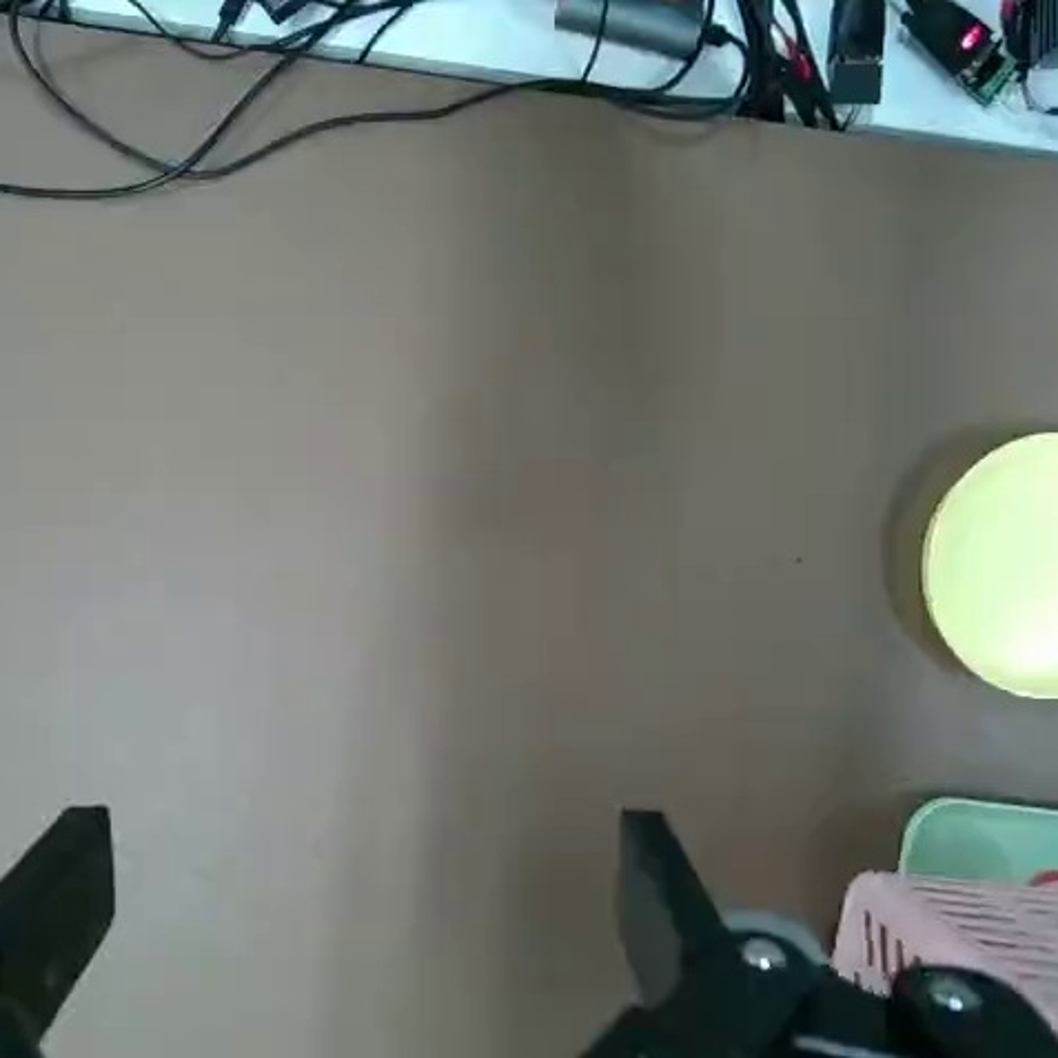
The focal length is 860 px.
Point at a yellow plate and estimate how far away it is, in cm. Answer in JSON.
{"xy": [1021, 571], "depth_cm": 60.7}
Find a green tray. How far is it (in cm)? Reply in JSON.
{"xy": [957, 837], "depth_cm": 61.3}
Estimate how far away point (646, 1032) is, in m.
0.076
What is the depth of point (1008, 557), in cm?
60.6
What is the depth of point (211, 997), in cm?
58.9
